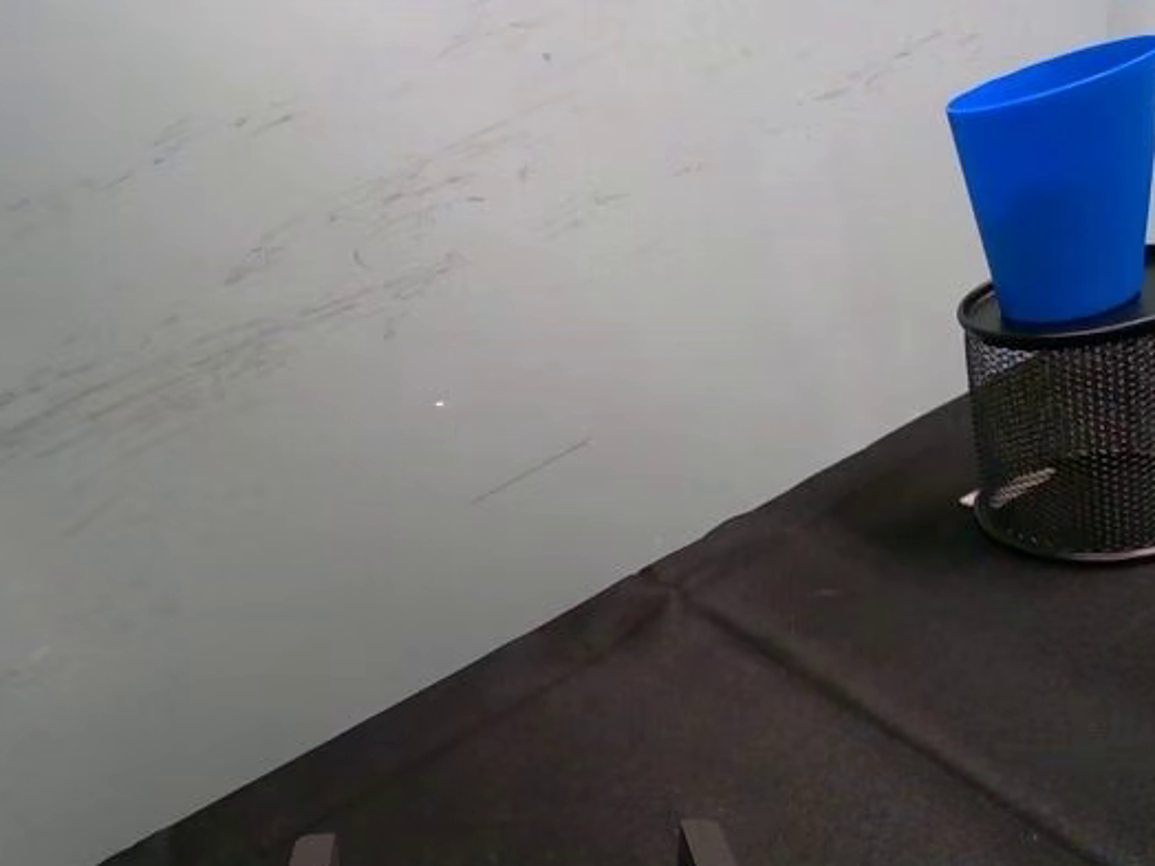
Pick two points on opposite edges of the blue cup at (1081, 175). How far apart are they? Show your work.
Real span ≈ 9.1 cm
Opposite edges: (1051, 59), (1116, 304)
Span in pixels = √((1116 - 1051)² + (304 - 59)²) = 253 px
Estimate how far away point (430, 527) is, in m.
0.730
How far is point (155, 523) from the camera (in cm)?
65.1
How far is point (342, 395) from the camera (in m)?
0.672
